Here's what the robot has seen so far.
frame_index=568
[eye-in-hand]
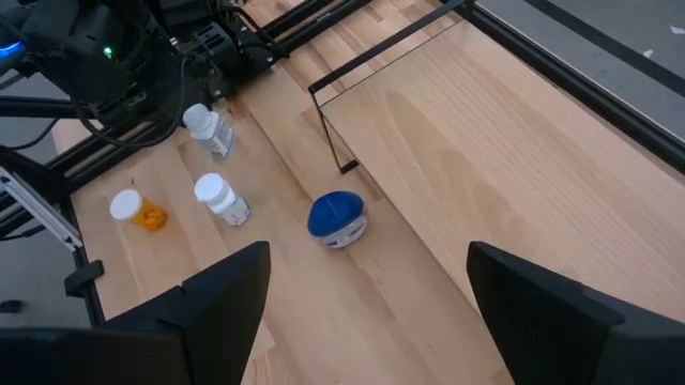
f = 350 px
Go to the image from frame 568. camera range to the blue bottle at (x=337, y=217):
39 cm.
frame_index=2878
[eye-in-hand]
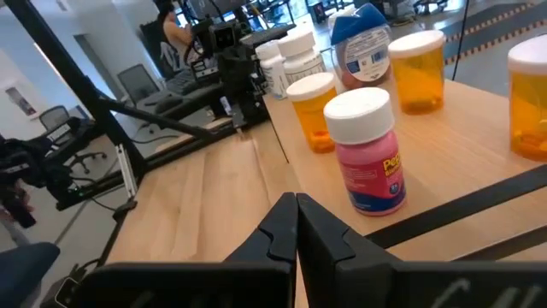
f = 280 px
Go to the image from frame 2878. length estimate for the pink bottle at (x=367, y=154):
8 cm.
